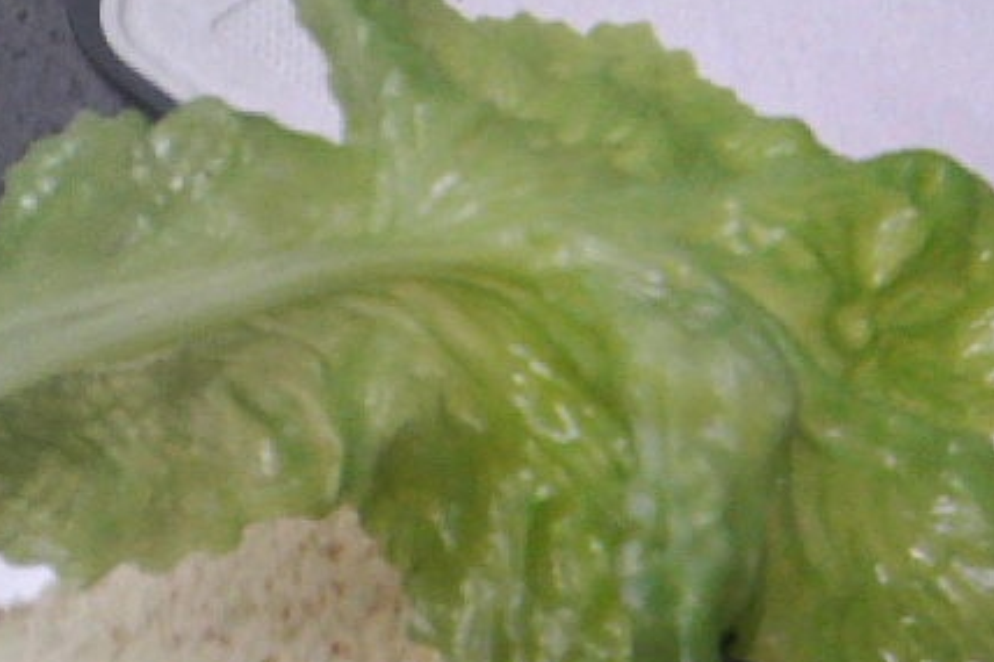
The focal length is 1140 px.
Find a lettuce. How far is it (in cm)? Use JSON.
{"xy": [670, 386], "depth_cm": 12.3}
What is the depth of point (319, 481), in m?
0.13
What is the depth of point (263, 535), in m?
0.21
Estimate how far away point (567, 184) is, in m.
0.14
